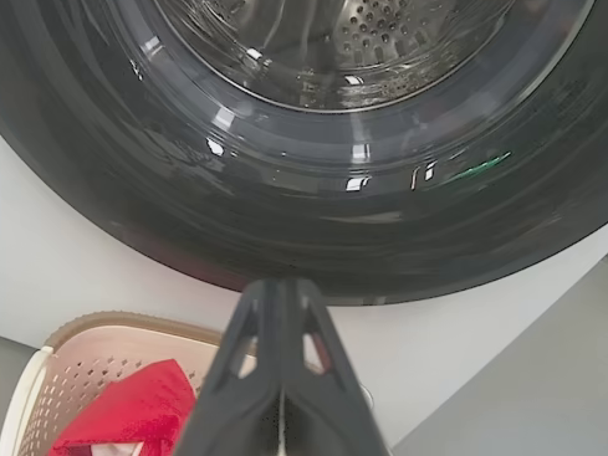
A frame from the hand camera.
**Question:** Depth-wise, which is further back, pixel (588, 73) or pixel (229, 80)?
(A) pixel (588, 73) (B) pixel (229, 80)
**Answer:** B

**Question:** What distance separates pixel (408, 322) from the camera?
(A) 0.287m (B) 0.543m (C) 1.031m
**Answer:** B

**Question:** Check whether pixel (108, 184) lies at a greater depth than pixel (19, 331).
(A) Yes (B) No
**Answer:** B

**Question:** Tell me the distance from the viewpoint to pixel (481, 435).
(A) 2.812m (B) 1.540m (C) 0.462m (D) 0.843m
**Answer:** D

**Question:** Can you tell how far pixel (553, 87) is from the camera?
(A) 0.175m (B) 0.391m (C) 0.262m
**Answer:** B

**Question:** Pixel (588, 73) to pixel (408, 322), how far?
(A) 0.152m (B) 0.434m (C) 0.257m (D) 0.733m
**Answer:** C

